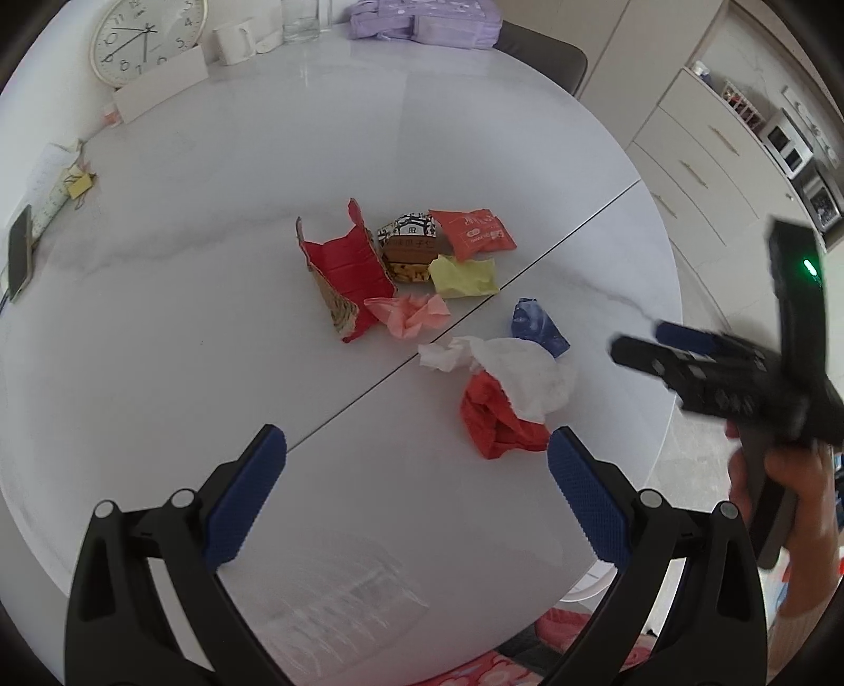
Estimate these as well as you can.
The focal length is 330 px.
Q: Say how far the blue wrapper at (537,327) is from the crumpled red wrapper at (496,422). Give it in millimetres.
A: ~78 mm
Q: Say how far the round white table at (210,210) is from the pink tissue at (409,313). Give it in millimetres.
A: ~239 mm
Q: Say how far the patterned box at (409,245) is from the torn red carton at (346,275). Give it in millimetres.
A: ~59 mm
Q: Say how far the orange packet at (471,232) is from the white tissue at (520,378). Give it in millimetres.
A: ~130 mm
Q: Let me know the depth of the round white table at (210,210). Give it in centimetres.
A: The camera is 26.7 cm from the round white table at (210,210).
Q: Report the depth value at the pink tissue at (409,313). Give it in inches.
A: Depth: 9.3 in.
